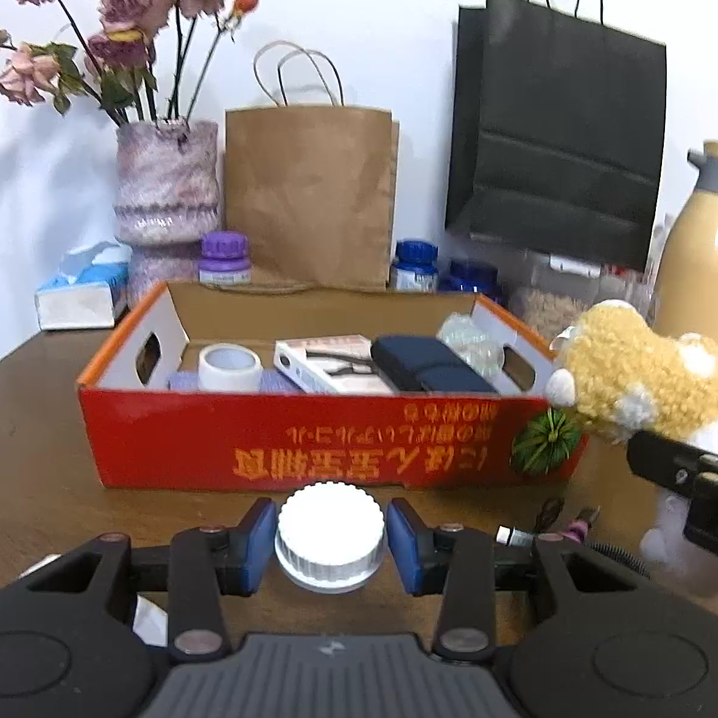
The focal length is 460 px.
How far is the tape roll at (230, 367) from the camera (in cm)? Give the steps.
Physical span ≈ 5.2 cm
Edge pixels: (197, 367), (263, 369)
Span in pixels = sqrt((263 - 197)^2 + (369 - 367)^2) = 66 px
Depth = focal length * physical span / span in pixels = 460 * 5.2 / 66 = 36.2 cm
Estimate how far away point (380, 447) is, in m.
0.258
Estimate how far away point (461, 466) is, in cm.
27.6
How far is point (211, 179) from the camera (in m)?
0.480
